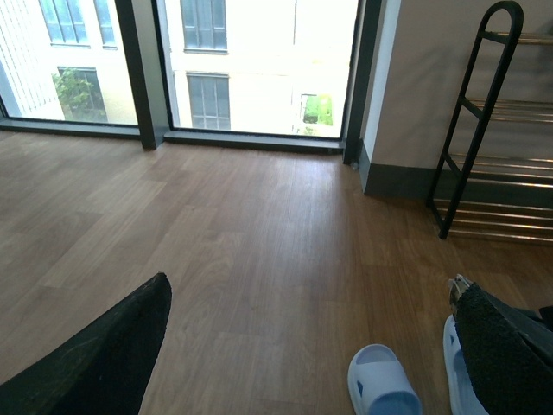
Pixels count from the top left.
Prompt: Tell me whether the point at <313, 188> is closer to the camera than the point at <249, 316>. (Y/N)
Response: N.

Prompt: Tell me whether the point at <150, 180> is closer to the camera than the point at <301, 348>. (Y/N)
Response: N.

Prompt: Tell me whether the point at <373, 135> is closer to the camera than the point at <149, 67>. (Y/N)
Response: Y.

